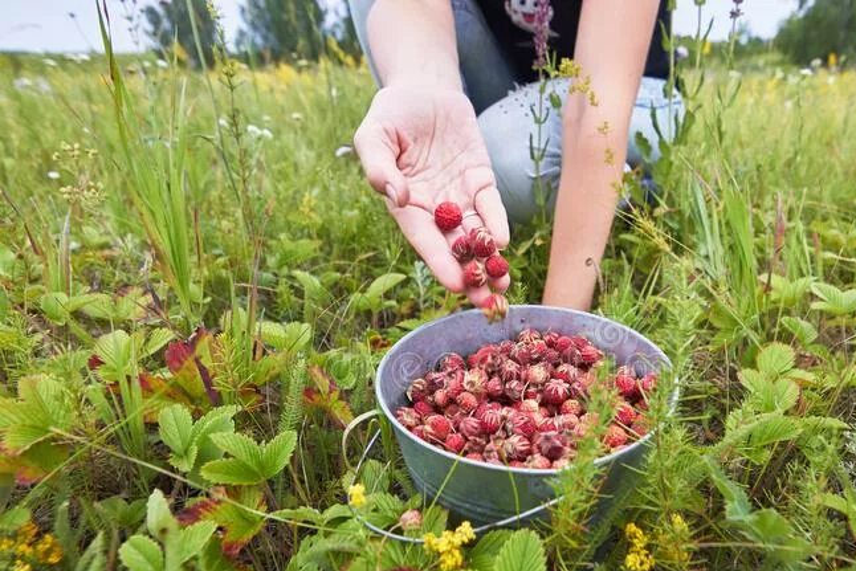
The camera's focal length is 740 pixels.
The pile of wild strawberry at (x=522, y=400) is at a depth of 53.5 centimetres.
The actual length of the pile of wild strawberry at (x=522, y=400) is close to 18.8 centimetres.
